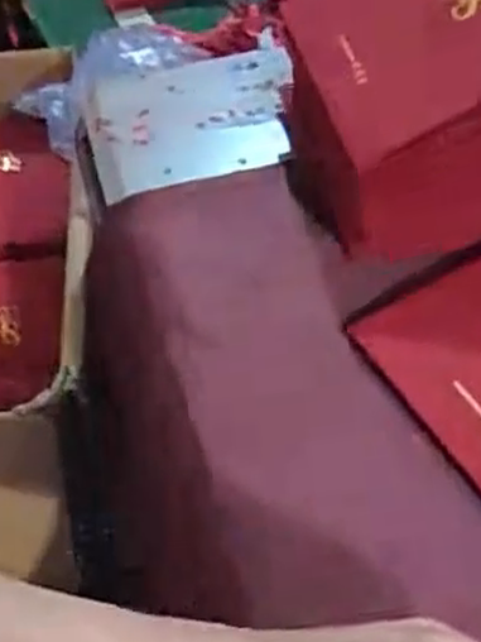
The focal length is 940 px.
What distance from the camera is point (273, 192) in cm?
49.5

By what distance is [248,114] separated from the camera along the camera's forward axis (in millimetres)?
554

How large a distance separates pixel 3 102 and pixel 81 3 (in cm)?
43.0

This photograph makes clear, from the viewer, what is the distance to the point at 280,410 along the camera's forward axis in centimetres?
45.5

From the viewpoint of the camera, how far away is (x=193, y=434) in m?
0.453

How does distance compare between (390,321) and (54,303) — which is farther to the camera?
(54,303)

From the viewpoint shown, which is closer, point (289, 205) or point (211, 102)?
point (289, 205)

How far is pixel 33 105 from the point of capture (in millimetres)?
719

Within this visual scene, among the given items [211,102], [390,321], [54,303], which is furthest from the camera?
[54,303]

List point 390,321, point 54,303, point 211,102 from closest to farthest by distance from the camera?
point 390,321, point 211,102, point 54,303

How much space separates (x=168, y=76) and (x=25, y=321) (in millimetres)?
250

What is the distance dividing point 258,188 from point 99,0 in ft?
2.476

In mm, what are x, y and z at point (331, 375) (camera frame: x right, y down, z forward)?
(42, 25, 453)

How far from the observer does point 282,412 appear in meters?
0.454

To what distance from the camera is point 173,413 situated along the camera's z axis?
45.6 cm

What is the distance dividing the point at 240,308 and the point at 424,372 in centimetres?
9.3

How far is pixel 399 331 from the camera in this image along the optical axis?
1.462 ft

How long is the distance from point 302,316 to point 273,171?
0.087m

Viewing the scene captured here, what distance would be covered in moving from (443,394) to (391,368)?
25 mm

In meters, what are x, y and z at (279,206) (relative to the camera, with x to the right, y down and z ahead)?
(0.020, -0.060, 0.490)

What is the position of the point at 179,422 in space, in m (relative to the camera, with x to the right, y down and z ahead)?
(-0.030, 0.048, 0.456)

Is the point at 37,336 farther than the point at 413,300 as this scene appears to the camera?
Yes

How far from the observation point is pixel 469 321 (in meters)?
0.442
